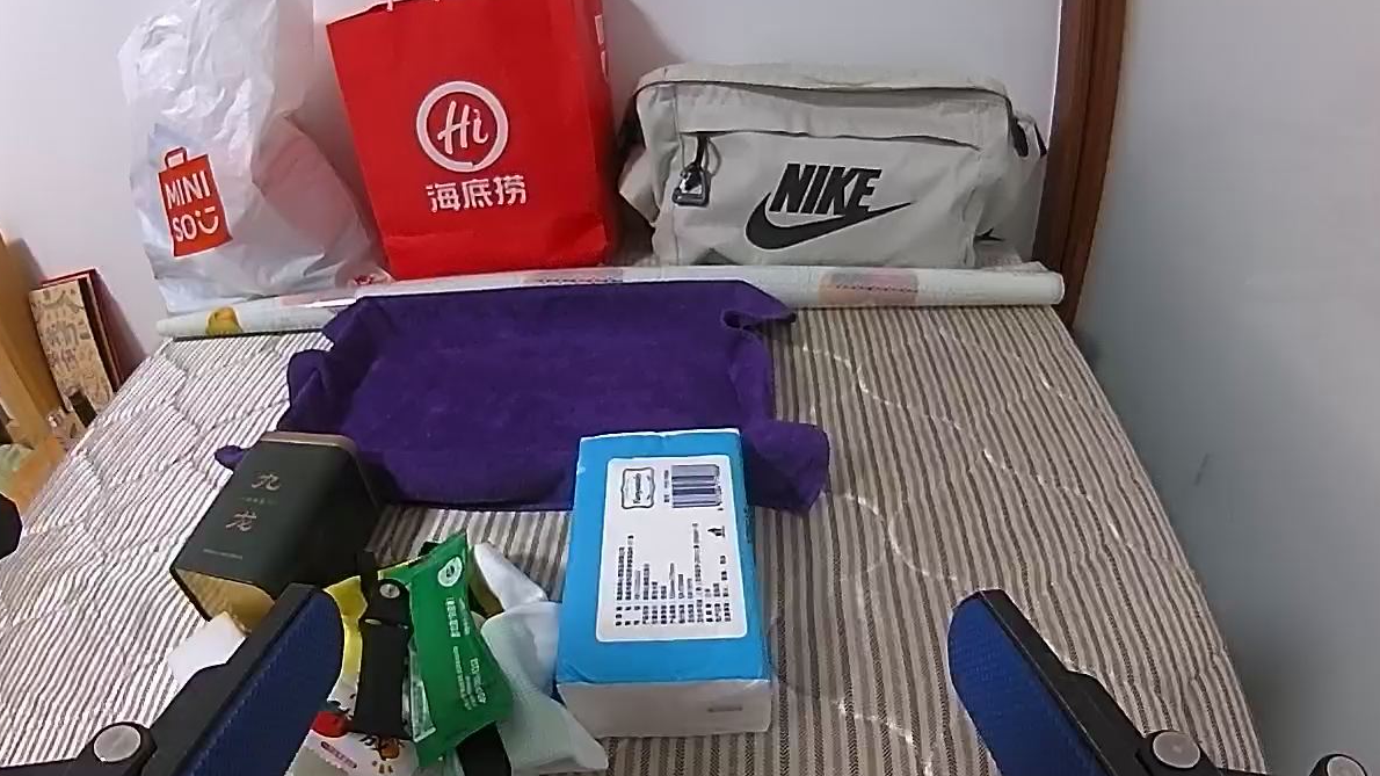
Query: To grasp the blue tissue pack at x=666, y=572, what opening width is needed?
Result: Around 89 mm, I'd say.
Query: Please compute the straight-line distance between the green wipes pack at x=452, y=647 and the blue tissue pack at x=666, y=572.
Result: Roughly 106 mm in a straight line.
Query: Tell me the distance between the camera and the green wipes pack at x=452, y=647.
Result: Approximately 308 mm.
Query: Along the viewing direction, how far away is the blue tissue pack at x=666, y=572?
Result: Depth: 318 mm.
